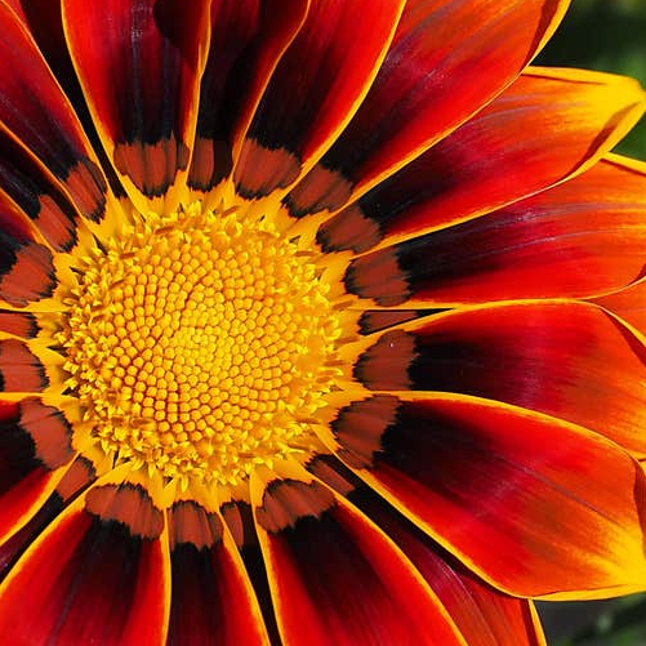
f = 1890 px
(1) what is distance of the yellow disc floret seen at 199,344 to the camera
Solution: Roughly 14 centimeters from the viewpoint.
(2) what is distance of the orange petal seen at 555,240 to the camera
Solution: Roughly 14 centimeters from the viewpoint.
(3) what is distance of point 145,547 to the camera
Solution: Roughly 14 centimeters from the viewpoint.
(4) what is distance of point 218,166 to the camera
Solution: Roughly 15 centimeters from the viewpoint.
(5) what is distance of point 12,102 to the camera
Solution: Roughly 13 centimeters from the viewpoint.
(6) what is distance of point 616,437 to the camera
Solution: Roughly 14 centimeters from the viewpoint.
